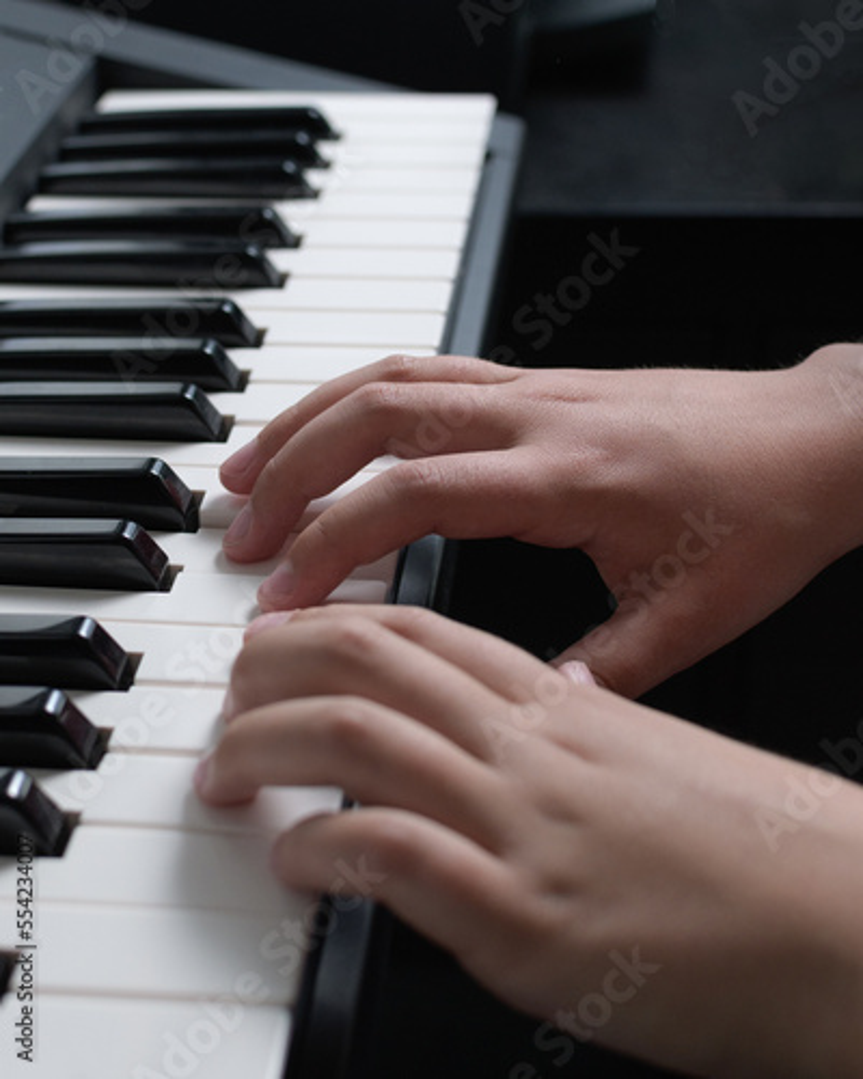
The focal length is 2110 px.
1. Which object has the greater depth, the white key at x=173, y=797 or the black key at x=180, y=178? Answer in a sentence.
The black key is farther.
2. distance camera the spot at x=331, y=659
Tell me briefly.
Roughly 36.6 cm.
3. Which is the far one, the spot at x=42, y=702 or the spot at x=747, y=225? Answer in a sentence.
The spot at x=747, y=225 is the farther one.
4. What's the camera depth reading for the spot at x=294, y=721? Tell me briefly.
35.7 cm, roughly.
